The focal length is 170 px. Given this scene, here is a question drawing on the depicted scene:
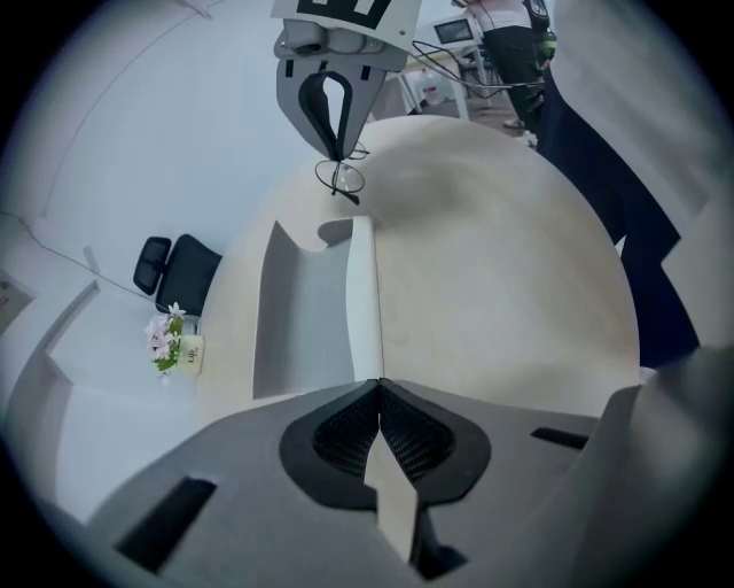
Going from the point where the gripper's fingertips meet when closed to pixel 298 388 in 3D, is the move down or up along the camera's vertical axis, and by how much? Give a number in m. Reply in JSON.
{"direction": "down", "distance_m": 0.040}

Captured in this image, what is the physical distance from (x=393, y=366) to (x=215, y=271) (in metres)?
1.308

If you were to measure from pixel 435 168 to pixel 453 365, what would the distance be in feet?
0.635

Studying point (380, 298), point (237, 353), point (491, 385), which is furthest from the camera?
point (237, 353)

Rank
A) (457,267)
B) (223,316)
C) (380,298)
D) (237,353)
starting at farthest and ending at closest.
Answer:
1. (223,316)
2. (237,353)
3. (380,298)
4. (457,267)

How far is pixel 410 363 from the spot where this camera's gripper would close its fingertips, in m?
0.020

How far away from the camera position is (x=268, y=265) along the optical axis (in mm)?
148

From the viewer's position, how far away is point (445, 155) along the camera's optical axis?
158 millimetres

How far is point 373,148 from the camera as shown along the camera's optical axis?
24.0cm

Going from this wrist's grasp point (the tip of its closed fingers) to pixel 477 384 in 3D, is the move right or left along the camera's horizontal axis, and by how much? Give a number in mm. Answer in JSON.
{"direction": "right", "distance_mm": 56}

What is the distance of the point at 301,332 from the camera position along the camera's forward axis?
0.164 m

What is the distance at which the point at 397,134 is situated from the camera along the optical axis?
223mm

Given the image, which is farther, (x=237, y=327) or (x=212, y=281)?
(x=212, y=281)

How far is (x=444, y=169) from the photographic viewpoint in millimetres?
153

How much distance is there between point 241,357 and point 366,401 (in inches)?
10.47

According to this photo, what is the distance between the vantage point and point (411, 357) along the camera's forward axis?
115 mm

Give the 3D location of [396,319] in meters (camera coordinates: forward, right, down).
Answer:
(0.130, 0.019, 0.020)

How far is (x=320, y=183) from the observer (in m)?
0.290

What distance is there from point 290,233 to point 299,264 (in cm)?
12.5

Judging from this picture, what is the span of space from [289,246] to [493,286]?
192 mm

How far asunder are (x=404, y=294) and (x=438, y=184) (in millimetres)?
119

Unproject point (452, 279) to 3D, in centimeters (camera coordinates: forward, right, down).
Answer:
(11.8, 5.8, -1.0)

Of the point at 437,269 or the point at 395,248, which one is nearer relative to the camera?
the point at 437,269

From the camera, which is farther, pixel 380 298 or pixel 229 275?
pixel 229 275

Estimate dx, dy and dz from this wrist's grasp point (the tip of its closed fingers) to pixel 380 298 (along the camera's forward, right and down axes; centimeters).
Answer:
(3.5, -0.1, -5.0)

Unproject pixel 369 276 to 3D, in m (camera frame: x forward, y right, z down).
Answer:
(0.147, -0.001, -0.015)

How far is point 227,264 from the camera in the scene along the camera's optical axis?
1.558 ft
